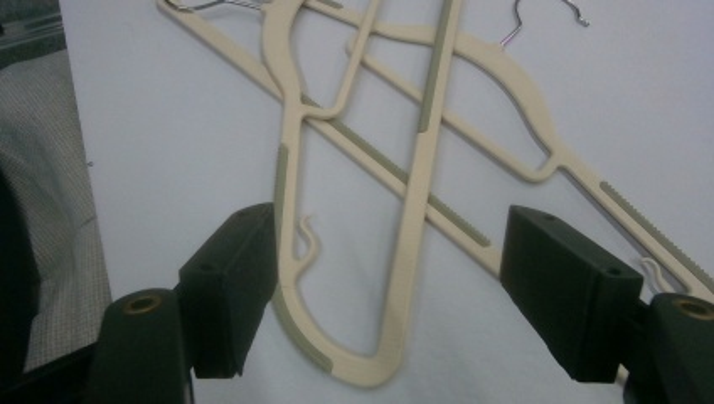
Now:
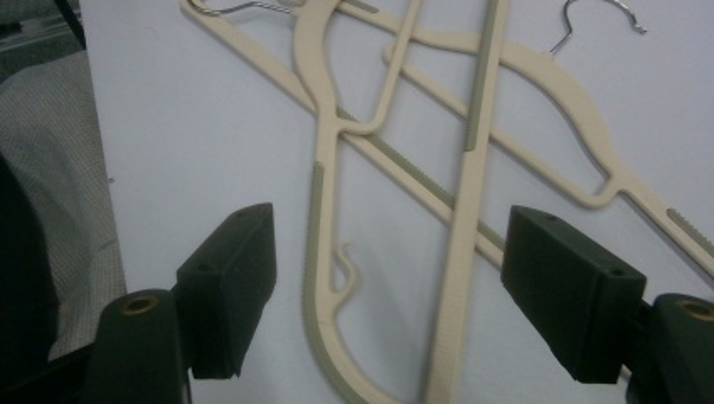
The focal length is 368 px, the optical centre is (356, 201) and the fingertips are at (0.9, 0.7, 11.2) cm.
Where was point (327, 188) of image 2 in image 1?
[292, 168]
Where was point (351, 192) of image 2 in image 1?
[313, 171]
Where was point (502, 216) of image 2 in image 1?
[453, 191]
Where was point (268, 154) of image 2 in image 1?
[237, 138]
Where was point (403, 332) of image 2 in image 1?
[359, 294]
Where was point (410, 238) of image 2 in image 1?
[366, 210]
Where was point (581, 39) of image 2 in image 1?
[530, 31]
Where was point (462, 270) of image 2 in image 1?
[413, 238]
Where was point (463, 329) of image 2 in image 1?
[414, 290]
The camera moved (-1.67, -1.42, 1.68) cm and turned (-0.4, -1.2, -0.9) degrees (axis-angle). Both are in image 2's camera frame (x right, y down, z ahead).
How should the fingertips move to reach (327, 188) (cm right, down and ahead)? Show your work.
Match in image 1: (292, 168)
Lens distortion: small
Corrected for the turn = (292, 168) rotated by (0.4, 1.2, 0.9) degrees = (300, 165)
Parallax in x = 300 − 327 = -27 px
Pixels from centre = 300 − 356 = -56 px
Depth = (focal length × move right − pixels from centre × move ahead) / parallax = (368 × (-1.67) − (-56) × 1.68) / (-27) = (-614.56 − (-94.08)) / (-27) = -520.48 / (-27) = 19.3 cm
Right of the camera = (x − centre x) × depth / focal length = (327 − 356) × 19.3 / 368 = -1.5 cm
Down from the camera = (y − centre y) × depth / focal length = (188 − 201) × 19.3 / 368 = -0.7 cm
Offset = (right, down, depth) − fingertips = (-1.5, -0.7, 19.3) − (0.9, 0.7, 11.2) = (-2.4, -1.4, 8.1) cm
Would the fingertips close on that exact spot? no
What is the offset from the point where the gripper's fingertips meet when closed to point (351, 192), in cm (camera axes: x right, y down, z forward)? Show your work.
Match in image 1: (313, 171)
Lens distortion: small
Corrected for the turn = (313, 171) rotated by (0.4, 1.2, 0.9) degrees = (321, 168)
Parallax in x = 321 − 351 = -30 px
Pixels from centre = 321 − 356 = -35 px
Depth = (focal length × move right − pixels from centre × move ahead) / parallax = (368 × (-1.67) − (-35) × 1.68) / (-30) = (-614.56 − (-58.8)) / (-30) = -555.76 / (-30) = 18.5 cm
Right of the camera = (x − centre x) × depth / focal length = (351 − 356) × 18.5 / 368 = -0.3 cm
Down from the camera = (y − centre y) × depth / focal length = (192 − 201) × 18.5 / 368 = -0.5 cm
Offset = (right, down, depth) − fingertips = (-0.3, -0.5, 18.5) − (0.9, 0.7, 11.2) = (-1.2, -1.2, 7.3) cm
Would the fingertips close on that exact spot? no
